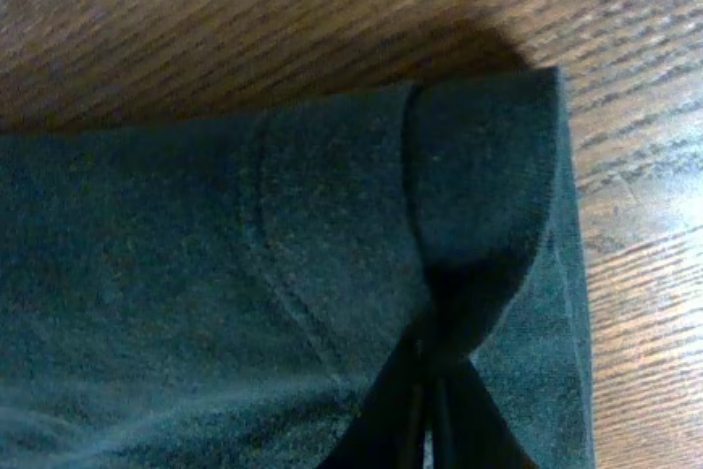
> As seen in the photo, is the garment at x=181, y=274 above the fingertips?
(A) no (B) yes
(B)
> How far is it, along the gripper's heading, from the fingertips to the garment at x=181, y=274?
13 mm
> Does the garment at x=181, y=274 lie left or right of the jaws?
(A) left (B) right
(A)
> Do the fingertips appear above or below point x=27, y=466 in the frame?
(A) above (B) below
(A)
